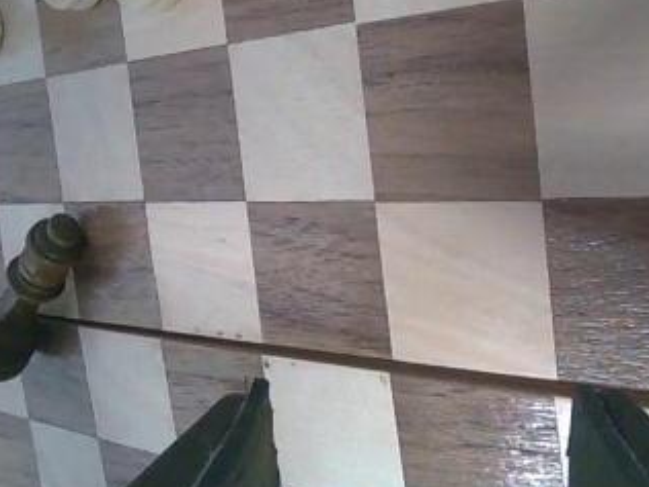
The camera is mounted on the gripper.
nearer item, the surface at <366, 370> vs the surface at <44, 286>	the surface at <366, 370>
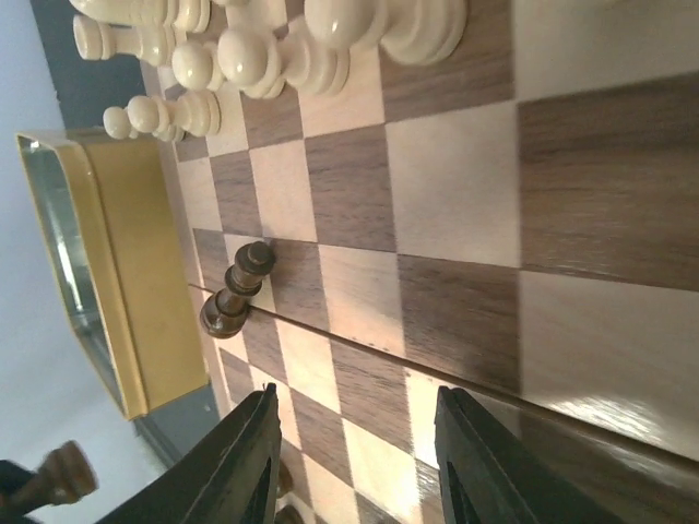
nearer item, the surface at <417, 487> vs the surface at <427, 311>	the surface at <427, 311>
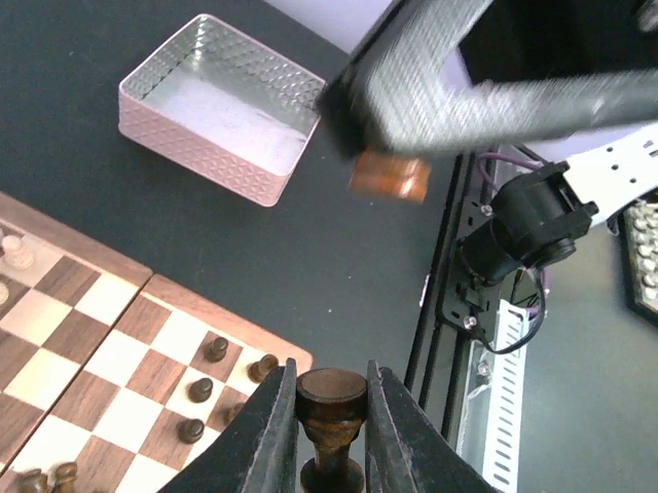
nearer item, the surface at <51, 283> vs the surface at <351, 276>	the surface at <51, 283>
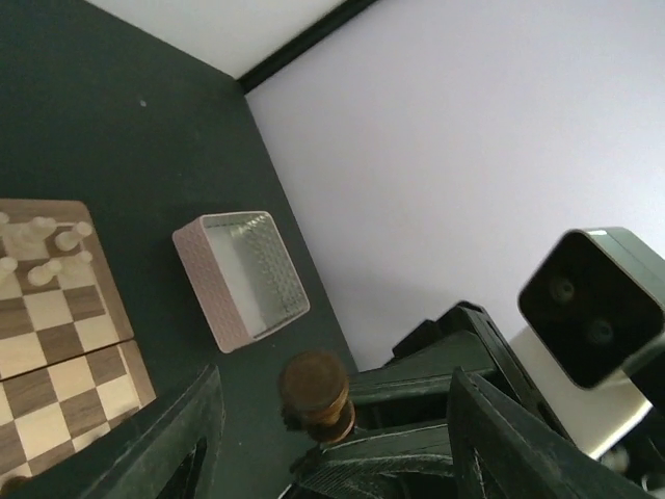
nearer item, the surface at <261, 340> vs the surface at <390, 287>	the surface at <261, 340>
